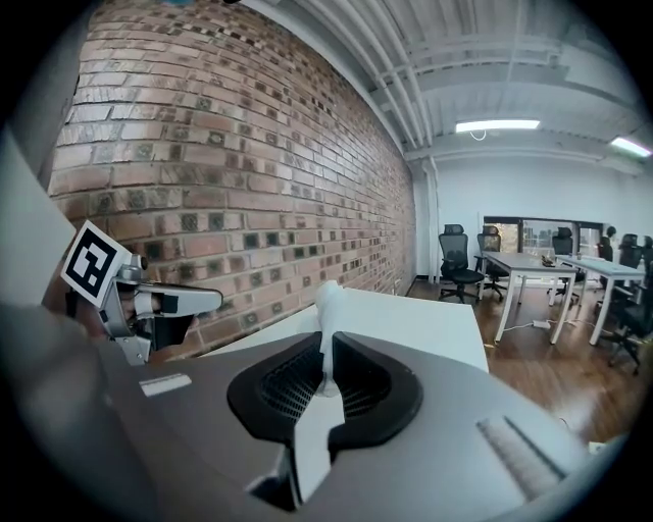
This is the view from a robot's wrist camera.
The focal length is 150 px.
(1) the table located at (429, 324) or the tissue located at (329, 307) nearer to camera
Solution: Going with the tissue.
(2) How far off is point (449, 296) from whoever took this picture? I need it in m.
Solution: It's 2.045 m away.
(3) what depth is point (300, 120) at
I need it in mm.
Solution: Roughly 544 mm.
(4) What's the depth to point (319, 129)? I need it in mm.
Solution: It's roughly 643 mm from the lens.
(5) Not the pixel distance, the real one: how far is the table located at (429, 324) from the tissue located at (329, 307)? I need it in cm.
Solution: 46.8 cm or so.
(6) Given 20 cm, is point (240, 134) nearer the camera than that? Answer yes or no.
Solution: No
